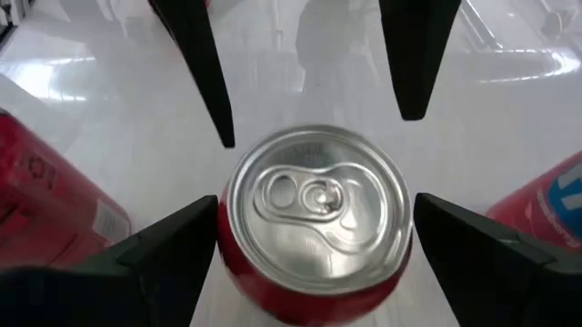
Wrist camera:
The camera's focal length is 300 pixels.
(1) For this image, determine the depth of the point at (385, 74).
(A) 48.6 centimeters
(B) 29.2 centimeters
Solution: B
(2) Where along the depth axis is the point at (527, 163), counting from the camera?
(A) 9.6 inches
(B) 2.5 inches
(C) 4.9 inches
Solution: A
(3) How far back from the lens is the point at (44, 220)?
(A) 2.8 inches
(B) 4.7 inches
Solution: B
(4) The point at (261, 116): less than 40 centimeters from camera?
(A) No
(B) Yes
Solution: B
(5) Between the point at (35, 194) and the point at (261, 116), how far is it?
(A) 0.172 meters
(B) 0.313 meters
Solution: A
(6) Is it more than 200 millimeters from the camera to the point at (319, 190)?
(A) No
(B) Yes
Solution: A
